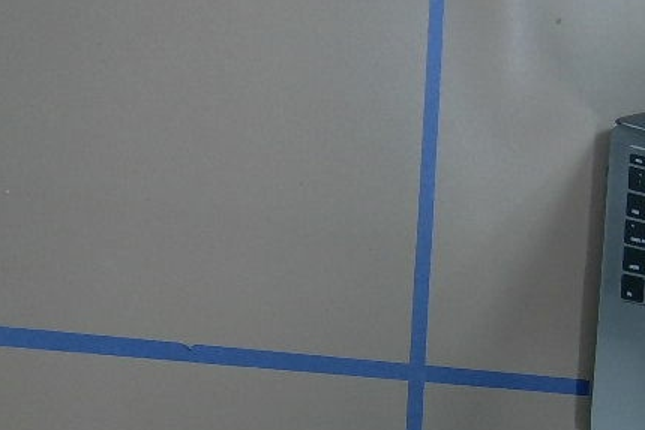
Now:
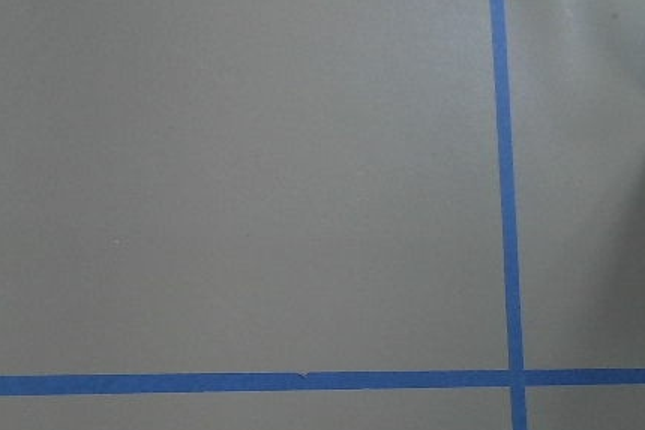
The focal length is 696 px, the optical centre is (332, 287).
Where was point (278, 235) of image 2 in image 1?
[179, 202]
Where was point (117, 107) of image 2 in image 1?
[25, 55]
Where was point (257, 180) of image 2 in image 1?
[163, 144]
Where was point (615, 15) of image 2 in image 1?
[559, 19]
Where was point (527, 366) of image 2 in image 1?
[429, 361]
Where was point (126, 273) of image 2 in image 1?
[14, 223]
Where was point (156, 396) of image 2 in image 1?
[31, 351]
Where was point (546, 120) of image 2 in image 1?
[475, 116]
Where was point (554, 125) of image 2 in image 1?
[483, 121]
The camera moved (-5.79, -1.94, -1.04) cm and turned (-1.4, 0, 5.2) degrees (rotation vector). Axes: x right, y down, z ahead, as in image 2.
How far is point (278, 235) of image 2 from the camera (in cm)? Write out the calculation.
In image 1: (179, 202)
Lens distortion: small
With the camera's turn undone = (179, 202) rotated by (1.4, 0, -5.2) degrees = (171, 199)
Parallax in x = 171 − 278 = -107 px
Pixels from centre = 171 − 332 = -161 px
Depth = (focal length × move right − pixels from centre × move ahead) / parallax = (696 × (-5.79) − (-161) × (-1.04)) / (-107) = (-4029.84 − 167.44) / (-107) = -4197.28 / (-107) = 39.2 cm
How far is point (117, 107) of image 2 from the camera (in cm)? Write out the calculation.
In image 1: (25, 55)
Lens distortion: small
With the camera's turn undone = (25, 55) rotated by (1.4, 0, -5.2) degrees = (2, 65)
Parallax in x = 2 − 117 = -115 px
Pixels from centre = 2 − 332 = -330 px
Depth = (focal length × move right − pixels from centre × move ahead) / parallax = (696 × (-5.79) − (-330) × (-1.04)) / (-115) = (-4029.84 − 343.2) / (-115) = -4373.04 / (-115) = 38.0 cm
